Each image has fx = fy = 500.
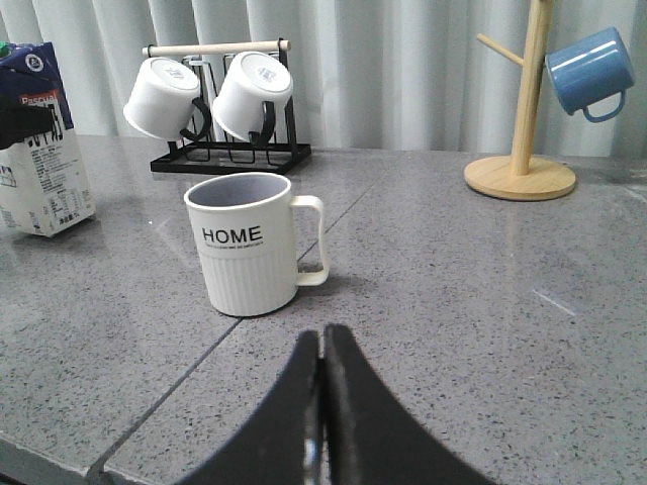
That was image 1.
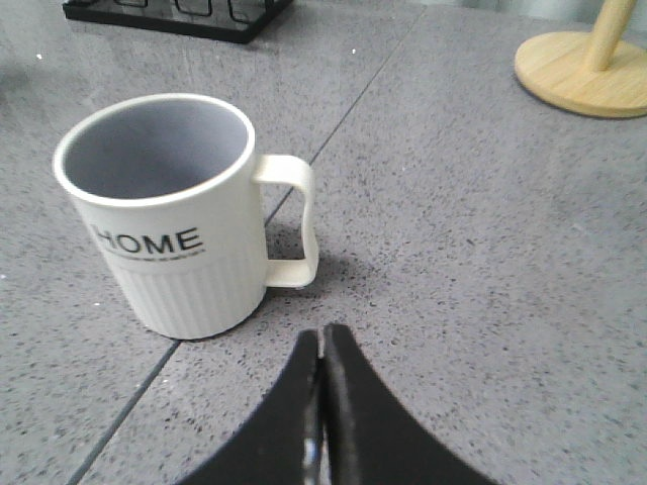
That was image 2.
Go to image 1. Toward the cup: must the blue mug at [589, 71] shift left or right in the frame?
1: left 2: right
1
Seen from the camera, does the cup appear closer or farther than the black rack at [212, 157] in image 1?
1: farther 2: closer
2
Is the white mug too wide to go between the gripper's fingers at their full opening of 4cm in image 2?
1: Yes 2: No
1
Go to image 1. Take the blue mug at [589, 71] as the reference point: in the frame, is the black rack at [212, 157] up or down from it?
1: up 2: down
2
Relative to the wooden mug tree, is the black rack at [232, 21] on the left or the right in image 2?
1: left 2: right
1
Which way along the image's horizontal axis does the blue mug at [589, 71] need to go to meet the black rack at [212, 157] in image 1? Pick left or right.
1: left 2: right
1
